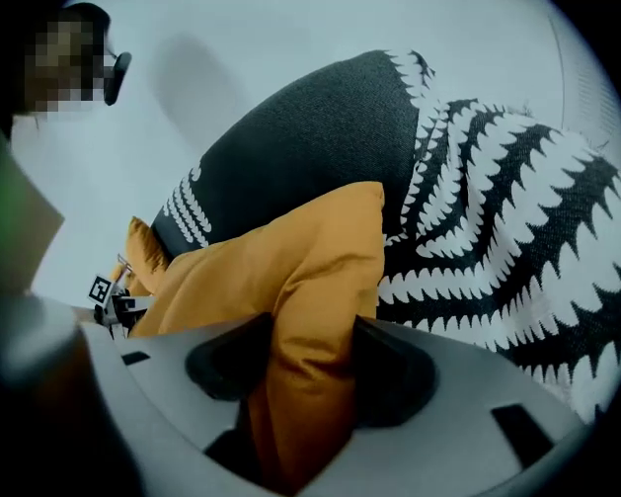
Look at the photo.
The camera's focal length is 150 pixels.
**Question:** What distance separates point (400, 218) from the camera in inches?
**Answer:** 9 in

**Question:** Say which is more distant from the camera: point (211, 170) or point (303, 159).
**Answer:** point (211, 170)

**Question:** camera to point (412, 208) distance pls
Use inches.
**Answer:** 8 in

